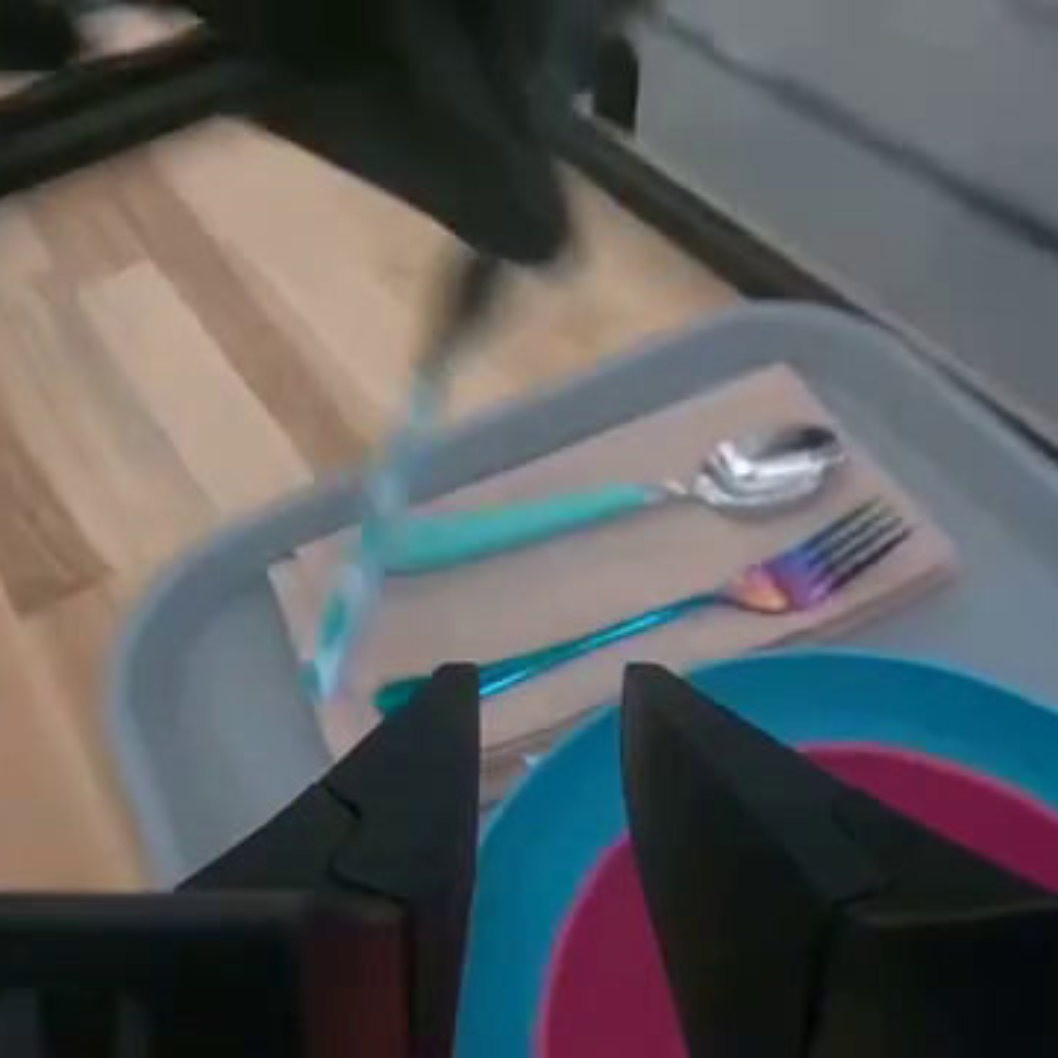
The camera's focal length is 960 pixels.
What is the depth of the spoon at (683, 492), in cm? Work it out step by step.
Actual size ≈ 19.2 cm
Edge pixels: (387, 558), (846, 456)
Size in the image = √((846 − 387)² + (558 − 456)²) = 470 px
Depth = focal length × actual size ÷ size in the image = 960 × 19.2 ÷ 470 = 39.2 cm
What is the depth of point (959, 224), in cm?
187.2
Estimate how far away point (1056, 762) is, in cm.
30.1
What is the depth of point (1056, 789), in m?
0.301
